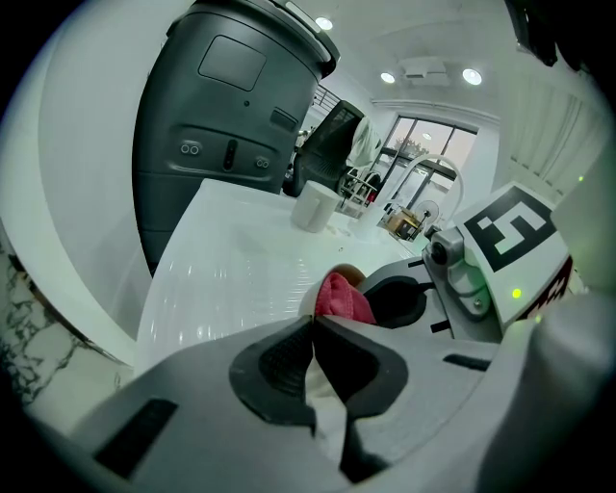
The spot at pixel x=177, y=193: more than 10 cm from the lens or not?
yes
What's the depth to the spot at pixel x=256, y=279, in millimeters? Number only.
169
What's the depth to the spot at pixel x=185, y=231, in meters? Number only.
0.15
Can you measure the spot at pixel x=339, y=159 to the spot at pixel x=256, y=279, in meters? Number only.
1.00
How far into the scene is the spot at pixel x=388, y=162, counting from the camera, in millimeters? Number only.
4709
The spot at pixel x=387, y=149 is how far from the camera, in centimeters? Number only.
474
